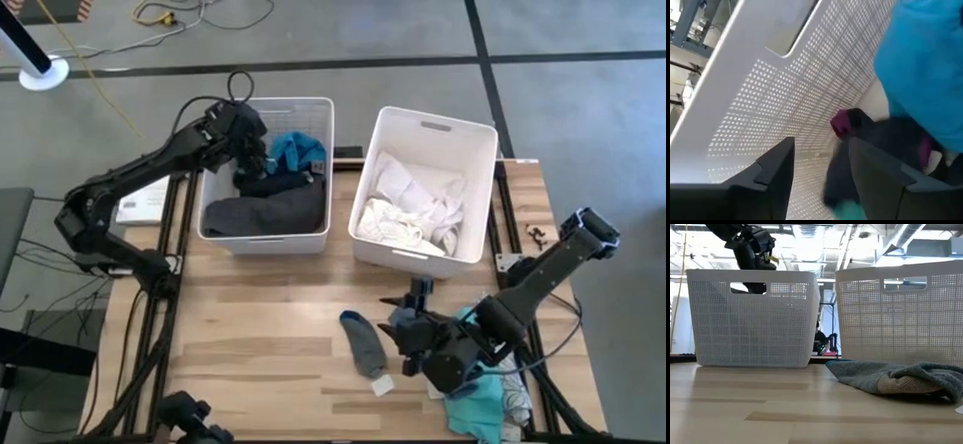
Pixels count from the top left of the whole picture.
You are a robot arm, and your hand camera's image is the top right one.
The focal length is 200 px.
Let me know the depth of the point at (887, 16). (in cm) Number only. 23.1
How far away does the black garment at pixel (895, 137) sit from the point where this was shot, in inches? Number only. 7.6
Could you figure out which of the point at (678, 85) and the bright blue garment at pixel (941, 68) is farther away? point at (678, 85)
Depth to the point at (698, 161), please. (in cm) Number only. 14.2
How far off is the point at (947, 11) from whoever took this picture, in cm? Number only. 11.7
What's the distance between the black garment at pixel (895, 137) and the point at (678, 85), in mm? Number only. 3514
